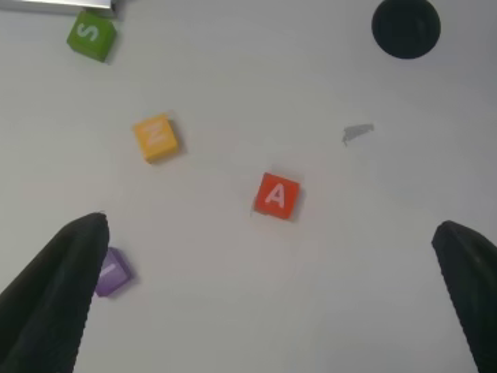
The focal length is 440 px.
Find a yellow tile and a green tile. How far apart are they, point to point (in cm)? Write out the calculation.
Yellow tile: pixel (154, 135), depth ≈ 35.4 cm
Green tile: pixel (92, 36), depth ≈ 36.0 cm
Offset in the image plane ≈ 9.9 cm
Depth offset = 36.0 − 35.4 = 0.6 cm
Straight-line distance = √(offset in the image plane² + depth offset²) = √(9.9² + 0.6²) = 9.9 cm
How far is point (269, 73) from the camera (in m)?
0.374
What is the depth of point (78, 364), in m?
0.356
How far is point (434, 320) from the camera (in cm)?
35.9
